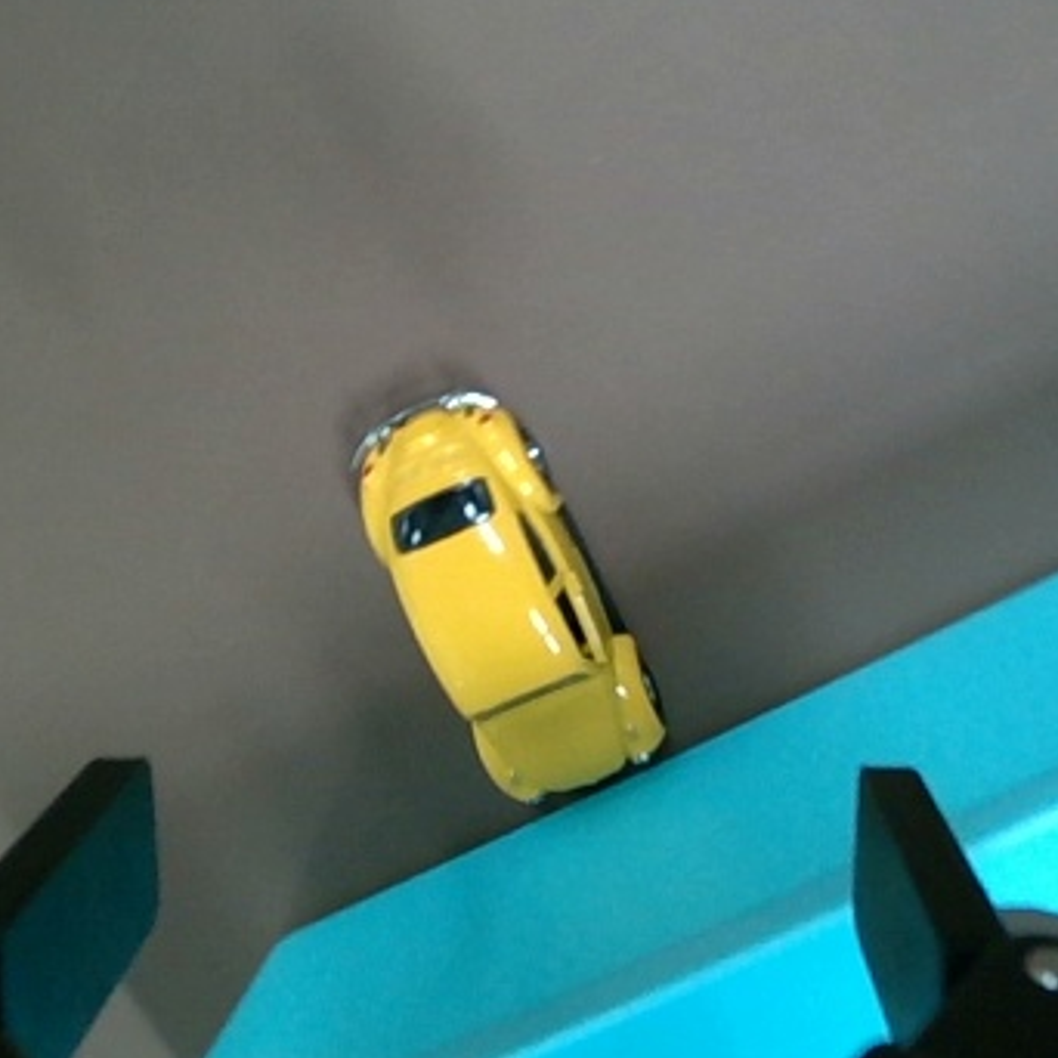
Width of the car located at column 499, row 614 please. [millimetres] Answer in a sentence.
The width of the car located at column 499, row 614 is 48 millimetres.
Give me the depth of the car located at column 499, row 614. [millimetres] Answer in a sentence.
Seen from the camera, the car located at column 499, row 614 lies at a depth of 283 millimetres.
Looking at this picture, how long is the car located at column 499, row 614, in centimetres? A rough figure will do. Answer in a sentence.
At full length, the car located at column 499, row 614 measures close to 11 centimetres.
